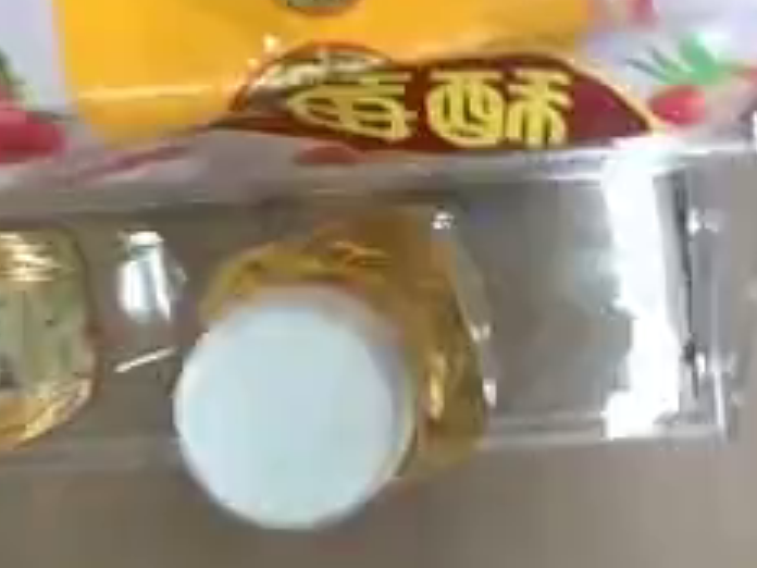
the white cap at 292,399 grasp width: 3.9 cm
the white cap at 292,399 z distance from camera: 20.9 cm
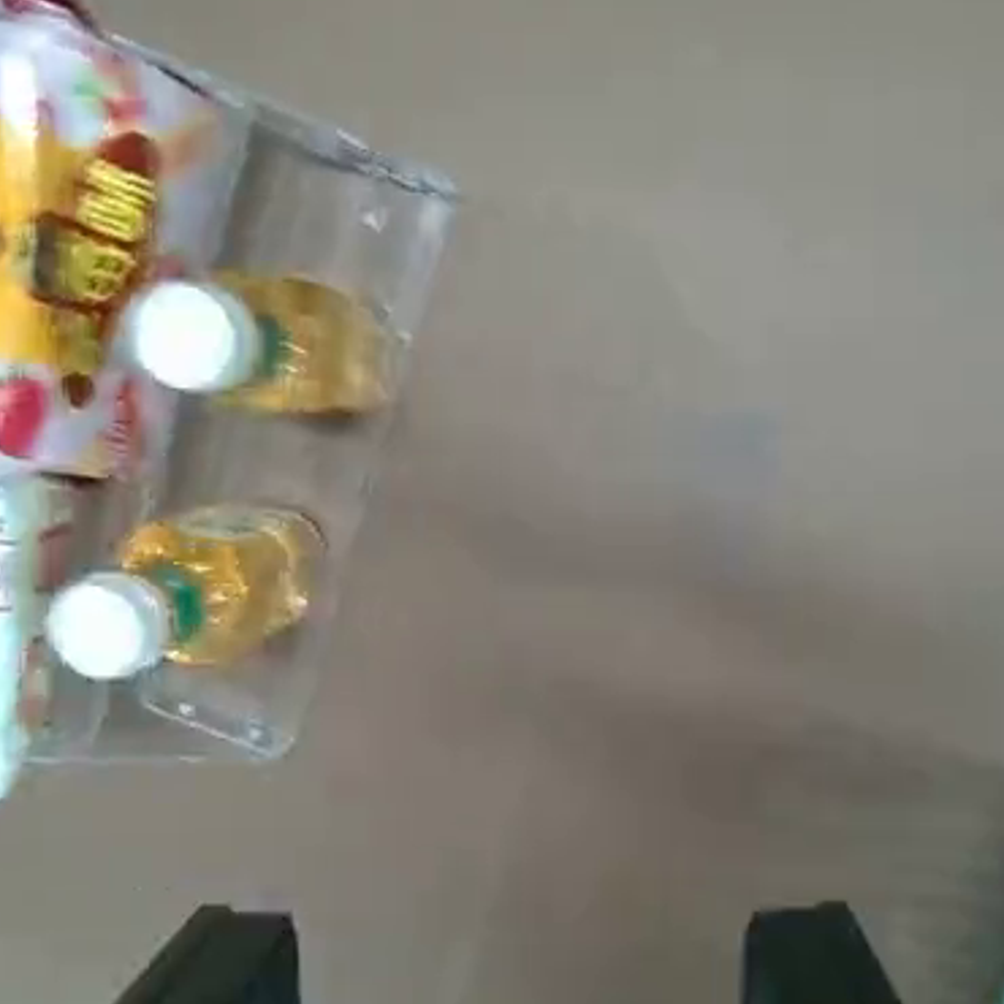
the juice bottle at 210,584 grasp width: 6.9 cm
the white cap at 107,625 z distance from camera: 40.5 cm
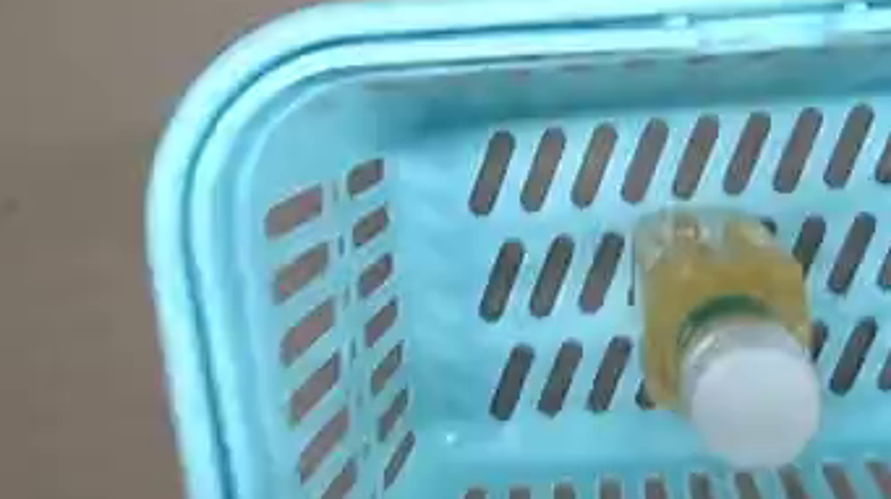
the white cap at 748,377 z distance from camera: 28.8 cm
